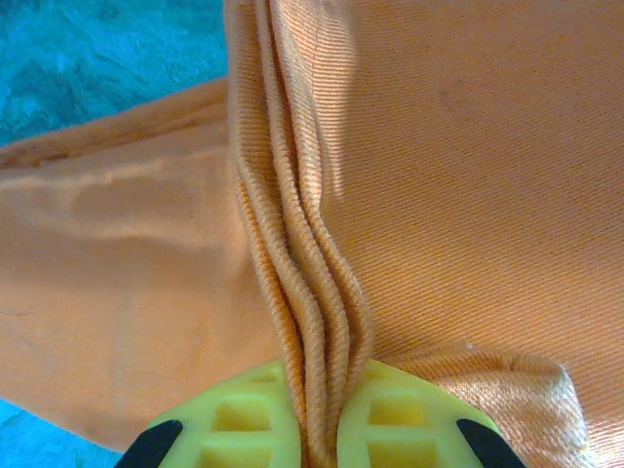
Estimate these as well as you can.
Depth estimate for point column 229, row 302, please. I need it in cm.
23.4 cm
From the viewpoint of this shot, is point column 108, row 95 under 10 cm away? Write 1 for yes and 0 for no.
0
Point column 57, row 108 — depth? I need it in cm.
30.0 cm
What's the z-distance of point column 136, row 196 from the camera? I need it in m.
0.235 m
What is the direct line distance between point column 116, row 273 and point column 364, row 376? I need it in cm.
23.5 cm
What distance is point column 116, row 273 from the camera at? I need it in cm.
26.2 cm
